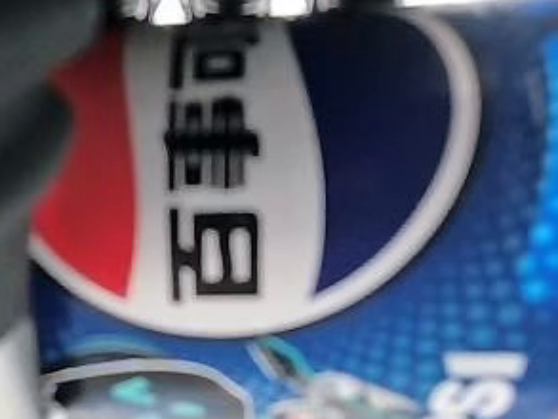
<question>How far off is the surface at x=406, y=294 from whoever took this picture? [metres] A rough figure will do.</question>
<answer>0.07 m.</answer>
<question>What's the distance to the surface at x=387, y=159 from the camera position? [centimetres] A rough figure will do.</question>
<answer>7 cm.</answer>
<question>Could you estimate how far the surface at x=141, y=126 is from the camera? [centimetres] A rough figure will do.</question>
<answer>7 cm.</answer>
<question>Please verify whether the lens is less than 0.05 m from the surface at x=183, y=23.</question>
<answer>No.</answer>
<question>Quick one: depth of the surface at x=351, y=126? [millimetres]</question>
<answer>70 mm.</answer>
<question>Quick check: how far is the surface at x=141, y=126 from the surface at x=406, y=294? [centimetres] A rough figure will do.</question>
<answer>3 cm.</answer>
